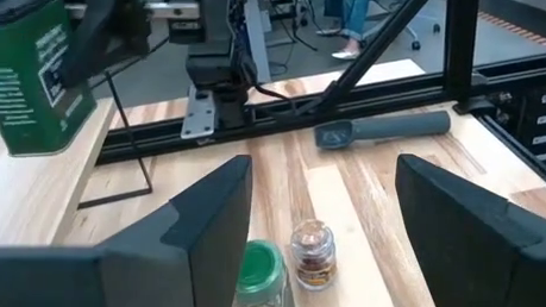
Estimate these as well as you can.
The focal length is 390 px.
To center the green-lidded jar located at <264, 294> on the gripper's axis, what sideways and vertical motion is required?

31 mm left, 152 mm down.

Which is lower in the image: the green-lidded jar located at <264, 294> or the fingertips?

The green-lidded jar located at <264, 294>.

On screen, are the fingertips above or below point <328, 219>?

Above.

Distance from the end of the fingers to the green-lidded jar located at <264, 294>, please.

187 mm.

